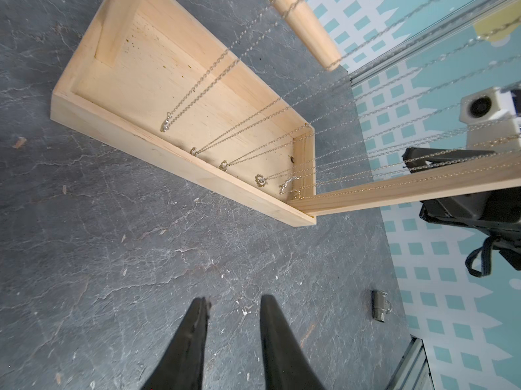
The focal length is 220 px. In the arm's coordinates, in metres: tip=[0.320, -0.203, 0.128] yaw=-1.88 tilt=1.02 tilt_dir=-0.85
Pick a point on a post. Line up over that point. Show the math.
Post: pixel (121, 6)
Where the gripper would land: (137, 293)
Offset right in the picture: about -0.058 m
Offset up in the picture: about 0.186 m
Picture right, in the arm's axes = (cos(yaw), sin(yaw)) = (cos(-1.88), sin(-1.88)) = (-0.304, -0.953)
Picture up, in the arm's axes = (-sin(yaw), cos(yaw)) = (0.953, -0.304)
Move = offset right * picture right + offset up * picture up = -0.058 * (-0.304, -0.953) + 0.186 * (0.953, -0.304) = (0.195, -0.001) m
New position = tip + move = (0.320, -0.203) + (0.195, -0.001) = (0.515, -0.204) m
Distance to move = sqrt(0.195^2 + (-0.001)^2) = 0.195 m
Already lined up (within 0.02 m)? 0.195 >= 0.02, so no
